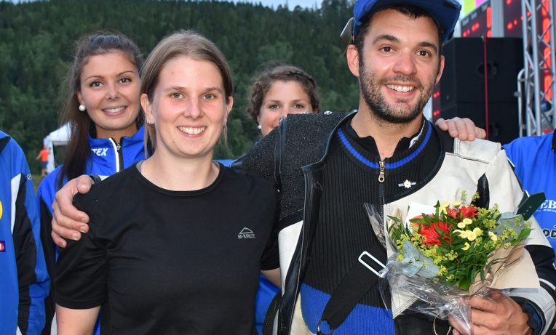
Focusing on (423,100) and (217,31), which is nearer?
(423,100)

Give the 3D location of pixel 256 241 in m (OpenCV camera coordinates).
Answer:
(-0.08, 0.28, 2.35)

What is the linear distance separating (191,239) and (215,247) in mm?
89

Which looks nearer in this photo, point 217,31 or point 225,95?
point 225,95

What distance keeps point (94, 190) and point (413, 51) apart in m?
1.38

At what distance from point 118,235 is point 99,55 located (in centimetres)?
152

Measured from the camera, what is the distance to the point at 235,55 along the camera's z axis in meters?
41.7

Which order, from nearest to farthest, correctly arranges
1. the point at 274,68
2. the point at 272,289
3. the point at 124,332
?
the point at 124,332 → the point at 272,289 → the point at 274,68

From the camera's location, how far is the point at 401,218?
2.15 meters

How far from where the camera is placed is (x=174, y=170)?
2350 millimetres

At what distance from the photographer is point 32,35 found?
150 feet

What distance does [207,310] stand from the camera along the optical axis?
2.17m

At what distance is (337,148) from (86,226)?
104 cm

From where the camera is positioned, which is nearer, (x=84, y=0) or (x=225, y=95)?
(x=225, y=95)

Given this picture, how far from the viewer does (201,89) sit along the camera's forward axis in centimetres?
238

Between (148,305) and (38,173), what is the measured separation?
3614cm

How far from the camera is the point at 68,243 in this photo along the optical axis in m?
2.23

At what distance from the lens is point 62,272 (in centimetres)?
223

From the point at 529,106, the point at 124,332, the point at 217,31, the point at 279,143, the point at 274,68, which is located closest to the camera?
the point at 124,332

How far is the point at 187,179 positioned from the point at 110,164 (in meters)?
1.10

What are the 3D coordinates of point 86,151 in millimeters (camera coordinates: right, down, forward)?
(-1020, -86, 3311)

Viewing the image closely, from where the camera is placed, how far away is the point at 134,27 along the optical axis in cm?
4494

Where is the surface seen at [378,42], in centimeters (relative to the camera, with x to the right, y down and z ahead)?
(42, -52, 255)
